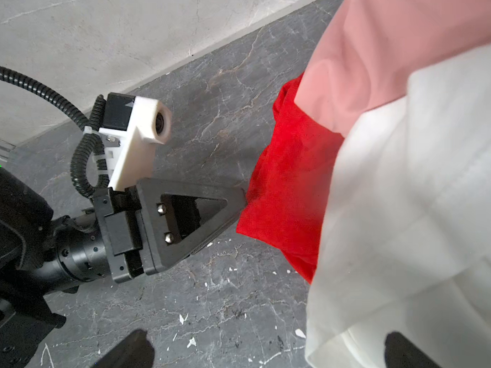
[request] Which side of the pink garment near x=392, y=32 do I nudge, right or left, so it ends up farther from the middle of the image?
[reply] left
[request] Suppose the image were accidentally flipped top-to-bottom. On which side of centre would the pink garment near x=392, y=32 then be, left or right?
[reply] right
